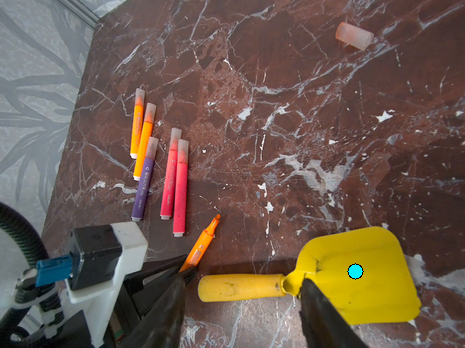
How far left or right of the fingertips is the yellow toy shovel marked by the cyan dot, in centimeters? right 9.6
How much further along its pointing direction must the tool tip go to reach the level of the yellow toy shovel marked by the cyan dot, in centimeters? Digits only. 4.7
